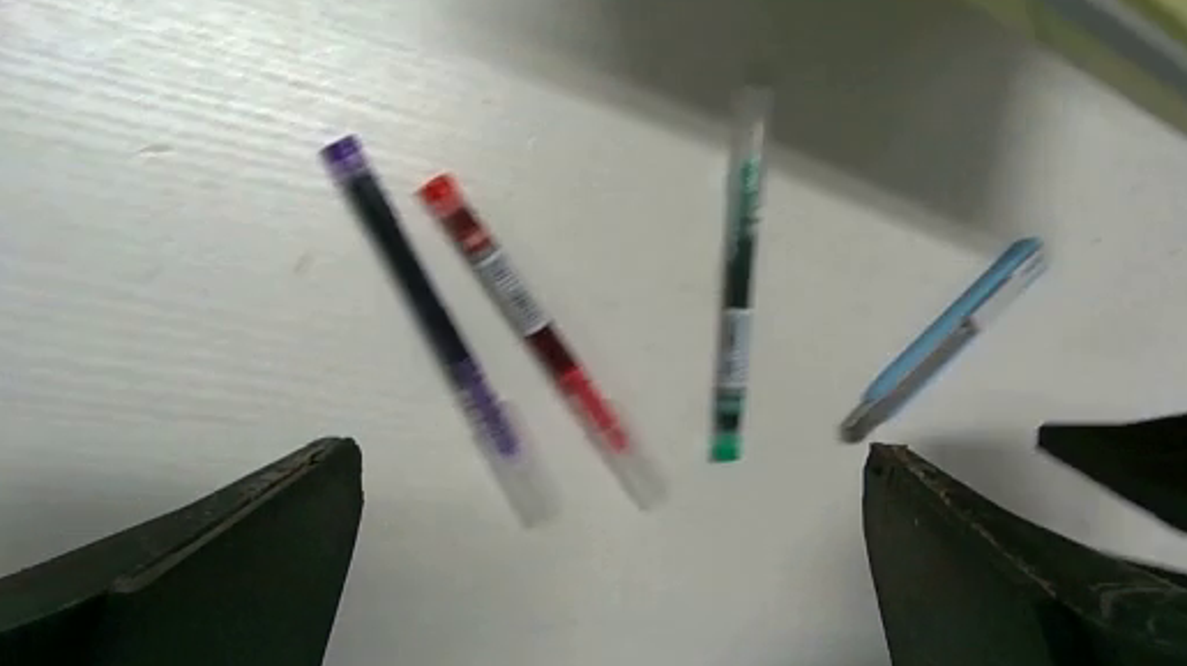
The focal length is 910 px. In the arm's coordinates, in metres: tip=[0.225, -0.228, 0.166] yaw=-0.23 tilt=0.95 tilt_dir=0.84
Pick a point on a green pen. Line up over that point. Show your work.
Green pen: pixel (752, 109)
Where the gripper would land: (349, 376)
Error right in the image ≈ 0.152 m
Error up in the image ≈ 0.094 m
Image right, in the arm's axes = (cos(yaw), sin(yaw)) = (cos(-0.23), sin(-0.23)) = (0.974, -0.228)
Image up, in the arm's axes = (-sin(yaw), cos(yaw)) = (0.228, 0.974)
Move = error right × image right + error up × image up = 0.152 × (0.974, -0.228) + 0.094 × (0.228, 0.974) = (0.169, 0.057) m
Target = tip + move = (0.225, -0.228) + (0.169, 0.057) = (0.394, -0.171) m
Distance to move = √(0.169² + 0.057²) = 0.178 m
Already lined up (within 0.02 m)? 0.178 ≥ 0.02, so no
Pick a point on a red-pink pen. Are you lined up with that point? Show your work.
Red-pink pen: pixel (439, 192)
Where the gripper would land: (349, 376)
Error right in the image ≈ 0.028 m
Error up in the image ≈ 0.057 m
Image right, in the arm's axes = (cos(yaw), sin(yaw)) = (cos(-0.23), sin(-0.23)) = (0.974, -0.228)
Image up, in the arm's axes = (-sin(yaw), cos(yaw)) = (0.228, 0.974)
Move = error right × image right + error up × image up = 0.028 × (0.974, -0.228) + 0.057 × (0.228, 0.974) = (0.040, 0.049) m
Target = tip + move = (0.225, -0.228) + (0.040, 0.049) = (0.265, -0.179) m
Distance to move = √(0.040² + 0.049²) = 0.063 m
Lined up (within 0.02 m)? 0.063 ≥ 0.02, so no
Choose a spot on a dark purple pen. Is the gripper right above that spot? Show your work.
Dark purple pen: pixel (346, 162)
Where the gripper would land: (349, 376)
Error right in the image ≈ -0.001 m
Error up in the image ≈ 0.065 m
Image right, in the arm's axes = (cos(yaw), sin(yaw)) = (cos(-0.23), sin(-0.23)) = (0.974, -0.228)
Image up, in the arm's axes = (-sin(yaw), cos(yaw)) = (0.228, 0.974)
Move = error right × image right + error up × image up = -0.001 × (0.974, -0.228) + 0.065 × (0.228, 0.974) = (0.014, 0.064) m
Target = tip + move = (0.225, -0.228) + (0.014, 0.064) = (0.239, -0.164) m
Distance to move = √(0.014² + 0.064²) = 0.066 m
Lined up (within 0.02 m)? 0.066 ≥ 0.02, so no
